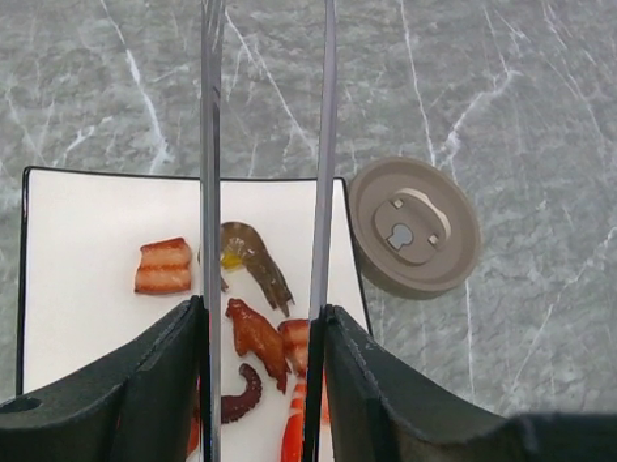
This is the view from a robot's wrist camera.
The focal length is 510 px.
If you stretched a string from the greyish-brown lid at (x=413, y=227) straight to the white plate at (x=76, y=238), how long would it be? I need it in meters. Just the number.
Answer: 0.240
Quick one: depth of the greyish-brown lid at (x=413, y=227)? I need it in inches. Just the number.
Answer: 15.6
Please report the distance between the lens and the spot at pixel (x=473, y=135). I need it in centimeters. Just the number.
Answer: 49.2
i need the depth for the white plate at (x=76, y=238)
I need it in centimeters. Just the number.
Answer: 29.9
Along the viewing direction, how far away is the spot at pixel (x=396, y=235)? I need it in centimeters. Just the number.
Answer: 38.5
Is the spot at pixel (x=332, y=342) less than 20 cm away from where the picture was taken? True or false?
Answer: True.
